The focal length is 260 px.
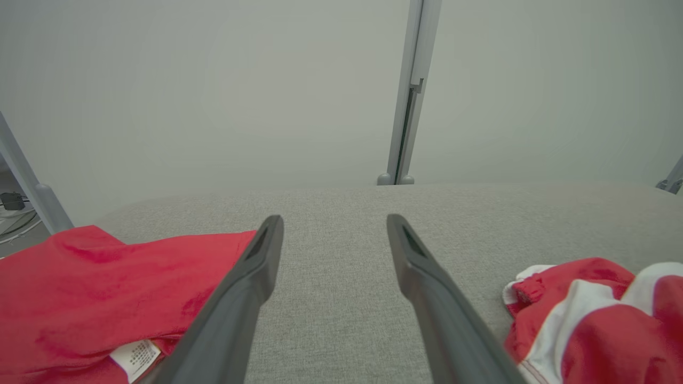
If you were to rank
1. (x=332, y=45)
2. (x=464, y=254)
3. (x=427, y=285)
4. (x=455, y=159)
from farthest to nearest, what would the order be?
(x=455, y=159)
(x=332, y=45)
(x=464, y=254)
(x=427, y=285)

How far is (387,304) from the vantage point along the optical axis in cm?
23.3

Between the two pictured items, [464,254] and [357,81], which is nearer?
[464,254]

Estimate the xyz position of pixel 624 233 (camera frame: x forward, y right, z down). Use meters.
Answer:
(0.334, 0.380, 0.039)

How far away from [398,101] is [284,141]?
0.316 meters

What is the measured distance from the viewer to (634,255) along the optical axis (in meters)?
0.295

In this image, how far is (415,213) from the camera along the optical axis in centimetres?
36.5

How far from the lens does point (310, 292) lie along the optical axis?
9.54 inches

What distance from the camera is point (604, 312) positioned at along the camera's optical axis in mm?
156

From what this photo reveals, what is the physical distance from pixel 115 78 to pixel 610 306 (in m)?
0.875

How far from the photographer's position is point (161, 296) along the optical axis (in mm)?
193

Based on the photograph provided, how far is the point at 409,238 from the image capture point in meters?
0.092

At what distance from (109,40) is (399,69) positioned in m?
0.648

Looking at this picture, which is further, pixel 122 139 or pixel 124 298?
pixel 122 139

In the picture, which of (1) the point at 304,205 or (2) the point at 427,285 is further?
(1) the point at 304,205

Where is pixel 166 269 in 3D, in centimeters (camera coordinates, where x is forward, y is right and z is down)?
(21.9, -15.0, 5.6)

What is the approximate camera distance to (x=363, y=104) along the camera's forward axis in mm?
668

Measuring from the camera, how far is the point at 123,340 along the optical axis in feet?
0.549

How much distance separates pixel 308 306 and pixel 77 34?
0.753 meters

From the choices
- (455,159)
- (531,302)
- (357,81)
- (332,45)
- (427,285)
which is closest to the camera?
(427,285)

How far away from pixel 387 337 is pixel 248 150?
62.1 cm

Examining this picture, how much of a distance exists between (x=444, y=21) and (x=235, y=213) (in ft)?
1.994

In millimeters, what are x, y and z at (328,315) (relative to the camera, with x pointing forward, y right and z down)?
(223, -12, 95)
